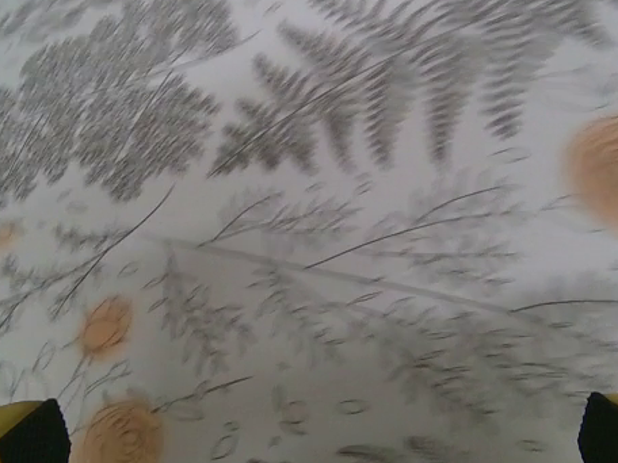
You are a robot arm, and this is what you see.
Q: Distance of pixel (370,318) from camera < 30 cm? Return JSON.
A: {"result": true}
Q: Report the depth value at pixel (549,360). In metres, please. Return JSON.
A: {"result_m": 0.139}
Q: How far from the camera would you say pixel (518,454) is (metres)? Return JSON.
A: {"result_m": 0.132}
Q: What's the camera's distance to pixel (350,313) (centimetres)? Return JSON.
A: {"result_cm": 15.9}
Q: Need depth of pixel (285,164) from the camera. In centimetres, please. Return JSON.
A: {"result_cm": 18.6}
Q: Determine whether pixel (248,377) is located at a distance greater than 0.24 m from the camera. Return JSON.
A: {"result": false}
